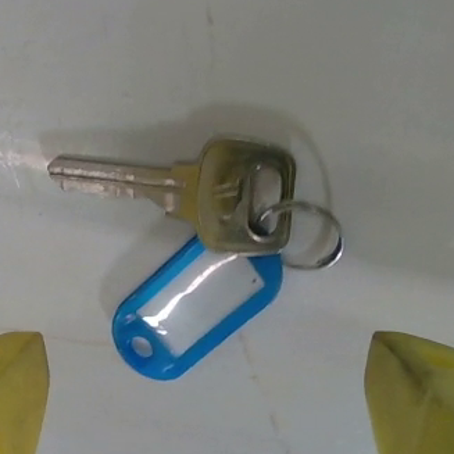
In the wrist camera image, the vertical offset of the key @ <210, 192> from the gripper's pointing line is 0.7 inches up.
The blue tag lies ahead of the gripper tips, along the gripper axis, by 1.1 inches.
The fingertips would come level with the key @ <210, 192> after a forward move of 1.1 inches.
